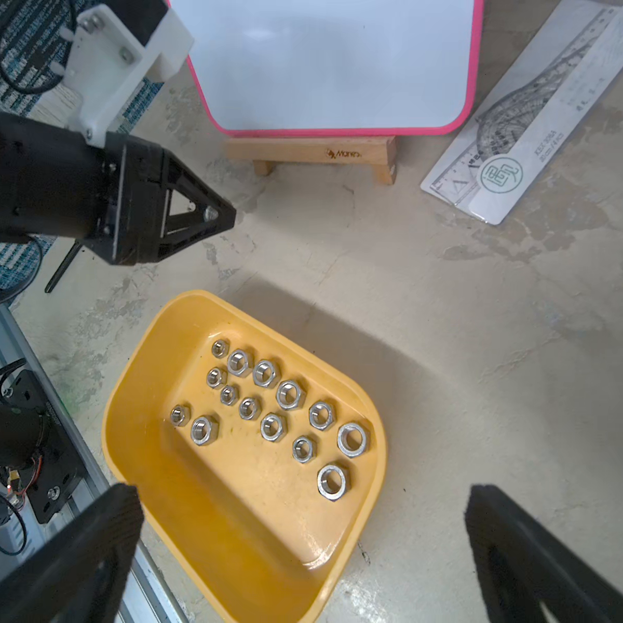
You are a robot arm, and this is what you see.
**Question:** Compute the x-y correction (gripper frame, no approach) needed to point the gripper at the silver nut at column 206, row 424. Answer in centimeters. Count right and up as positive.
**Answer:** [-9.8, -16.6]

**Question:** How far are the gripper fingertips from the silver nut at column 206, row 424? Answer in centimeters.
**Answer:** 28.1

